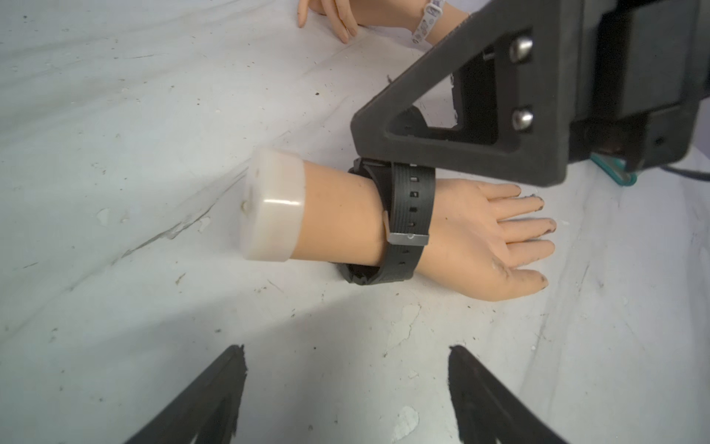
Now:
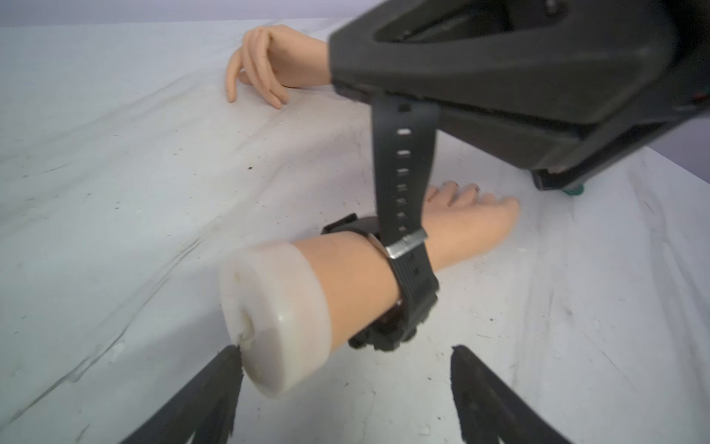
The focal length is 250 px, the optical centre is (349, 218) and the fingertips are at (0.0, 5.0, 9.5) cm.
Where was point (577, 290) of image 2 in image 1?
[612, 268]
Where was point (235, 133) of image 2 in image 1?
[303, 58]
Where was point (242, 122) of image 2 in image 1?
[310, 49]
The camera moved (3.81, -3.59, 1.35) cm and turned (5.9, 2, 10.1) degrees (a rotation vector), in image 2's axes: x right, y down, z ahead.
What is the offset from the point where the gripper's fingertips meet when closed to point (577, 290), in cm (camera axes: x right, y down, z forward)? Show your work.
In image 1: (612, 268)
Lens distortion: small
Corrected for the turn = (612, 268) rotated by (-5.9, -2, -10.1) degrees = (605, 247)
Shift in y = 247 - 290 = -43 px
Pixels from centre = 247 - 218 = 29 px
Depth = (focal length * move down - pixels from centre * move ahead) / shift = (250 * (-3.59) - 29 * 1.35) / (-43) = (-897.5 - 39.15) / (-43) = -936.65 / (-43) = 21.8 cm
Right of the camera ≈ 20.1 cm
Down from the camera ≈ 5.9 cm
From the fingertips = (right, down, depth) - fingertips = (20.1, 5.9, 21.8) - (0.0, 5.0, 9.5) = (20.1, 0.9, 12.3) cm
Is that point where the fingertips would close? no
